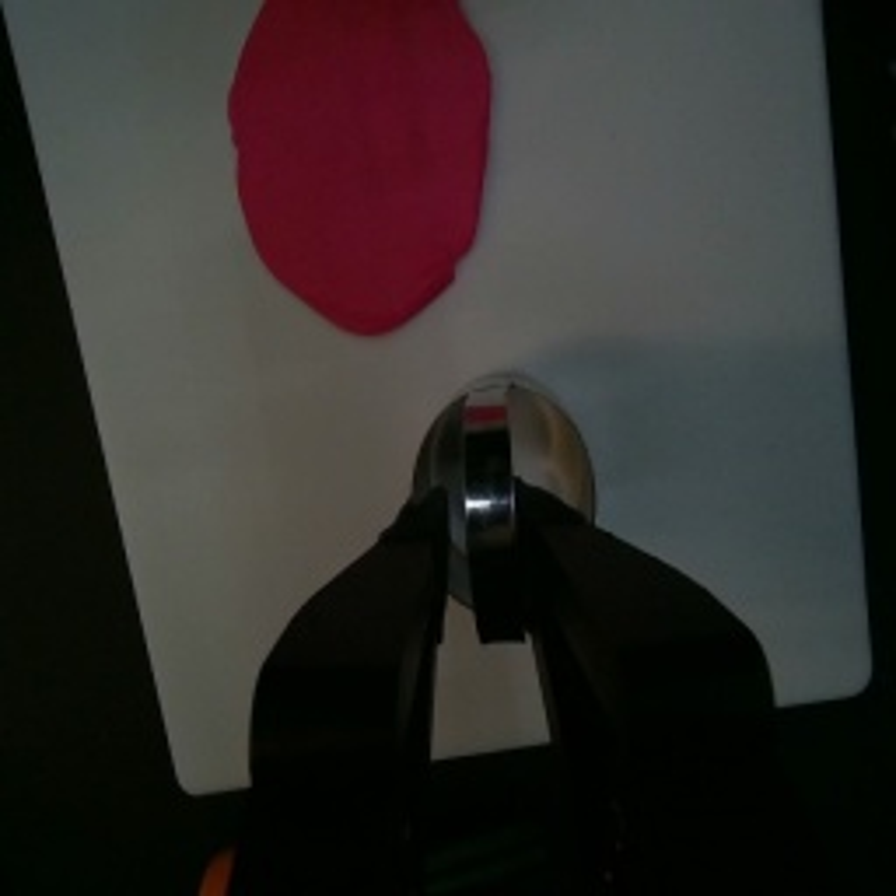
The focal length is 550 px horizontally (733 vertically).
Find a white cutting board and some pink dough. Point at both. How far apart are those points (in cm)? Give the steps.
White cutting board: at (719, 211), depth ≈ 18.7 cm
Pink dough: at (365, 159), depth ≈ 19.8 cm
Difference in the image plane ≈ 12.4 cm
Depth difference = 19.8 − 18.7 = 1.1 cm
Straight-line distance = √(difference in the image plane² + depth difference²) = √(12.4² + 1.1²) = 12.4 cm
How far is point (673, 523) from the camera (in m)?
0.20
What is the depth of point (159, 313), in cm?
21.9
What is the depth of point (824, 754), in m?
0.20
